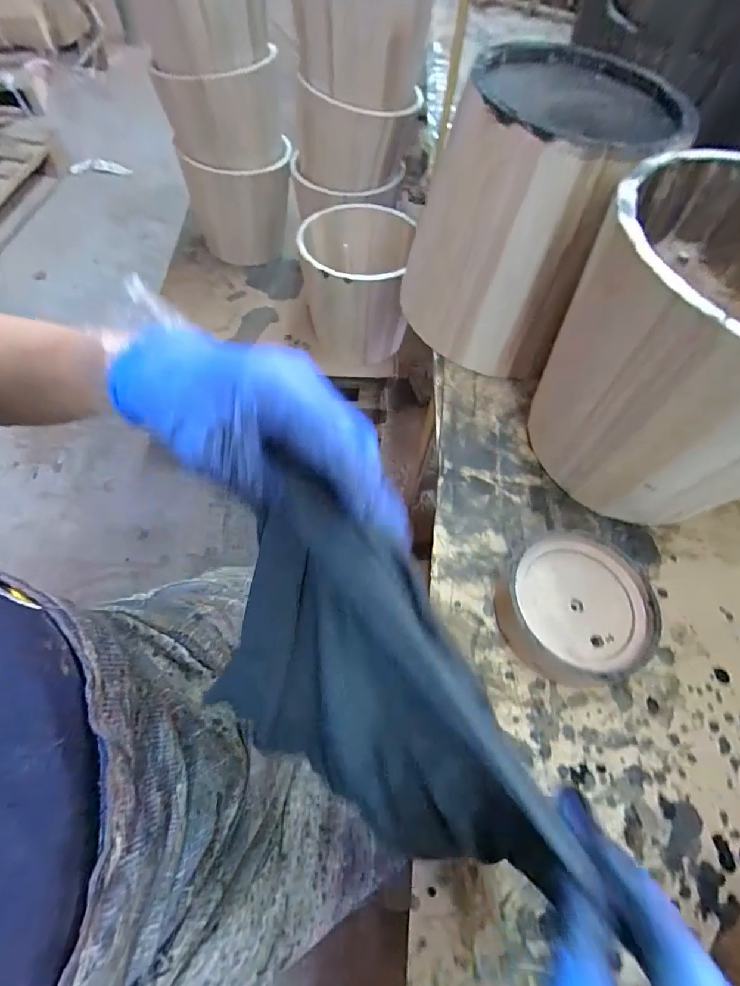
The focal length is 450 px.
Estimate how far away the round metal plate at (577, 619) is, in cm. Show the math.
Edges: (494, 610), (660, 610)
True size ≈ 12.3 cm
Apparent size = 660 − 494 = 166 px
Depth = focal length × true size / apparent size = 450 × 12.3 / 166 = 33.3 cm
